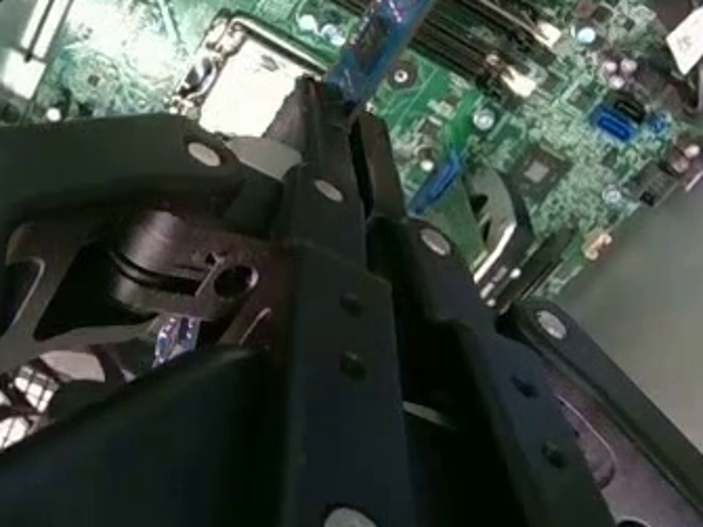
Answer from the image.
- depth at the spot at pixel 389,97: 0.335 m
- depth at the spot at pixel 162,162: 0.107 m
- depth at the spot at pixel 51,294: 0.100 m
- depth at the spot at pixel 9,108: 0.334 m
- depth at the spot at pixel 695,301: 0.321 m
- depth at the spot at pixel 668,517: 0.107 m
